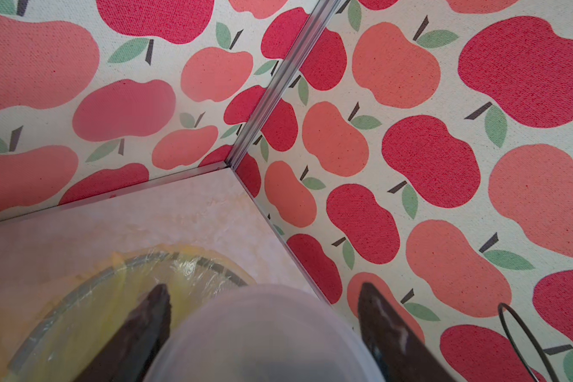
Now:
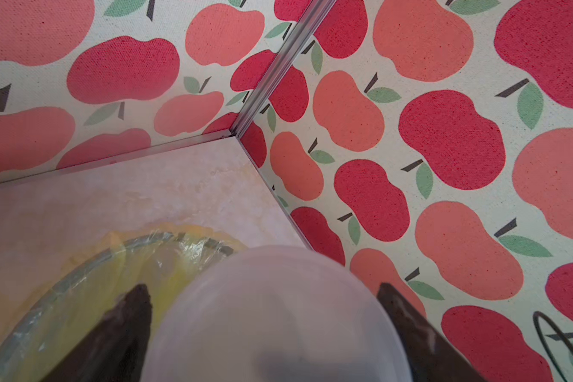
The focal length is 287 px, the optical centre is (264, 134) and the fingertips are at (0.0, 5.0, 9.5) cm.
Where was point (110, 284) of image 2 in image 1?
[112, 300]
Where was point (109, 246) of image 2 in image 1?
[112, 264]
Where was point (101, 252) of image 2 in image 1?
[104, 270]
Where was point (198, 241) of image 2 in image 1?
[191, 259]
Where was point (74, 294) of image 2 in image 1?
[81, 306]
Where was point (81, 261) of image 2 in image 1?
[87, 277]
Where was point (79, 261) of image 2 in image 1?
[86, 277]
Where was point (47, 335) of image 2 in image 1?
[56, 345]
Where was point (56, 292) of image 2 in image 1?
[65, 303]
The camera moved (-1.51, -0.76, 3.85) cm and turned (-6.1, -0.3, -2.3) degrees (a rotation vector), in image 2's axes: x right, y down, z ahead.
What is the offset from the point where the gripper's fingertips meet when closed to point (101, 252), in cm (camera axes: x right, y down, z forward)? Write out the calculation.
Match in image 1: (104, 270)
Lens distortion: small, but non-square pixels can throw off triangulation
Depth by eye ≈ 21.8 cm
Right of the camera ≈ -12.4 cm
Down from the camera ≈ 8.4 cm
Offset = (right, down, depth) - fingertips = (-12.4, 8.4, 21.8) - (0.0, 5.0, 9.5) = (-12.4, 3.4, 12.3) cm
Would the fingertips close on that exact spot? no
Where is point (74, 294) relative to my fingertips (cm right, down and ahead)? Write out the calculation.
Match in image 1: (81, 306)
Lens distortion: small
With the camera's turn undone = (81, 306) rotated by (6.1, 0.3, 2.3) degrees = (87, 260)
Parallax in y = 260 - 294 = -34 px
Pixels from centre = 260 - 134 = 126 px
Depth = (focal length × move down - pixels from centre × move ahead) / parallax = (287 × (-0.76) - 126 × 3.85) / (-34) = (-218.12 - 485.1) / (-34) = -703.22 / (-34) = 20.7 cm
Right of the camera ≈ -13.7 cm
Down from the camera ≈ 10.8 cm
Offset = (right, down, depth) - fingertips = (-13.7, 10.8, 20.7) - (0.0, 5.0, 9.5) = (-13.7, 5.8, 11.2) cm
Would the fingertips close on that exact spot? no
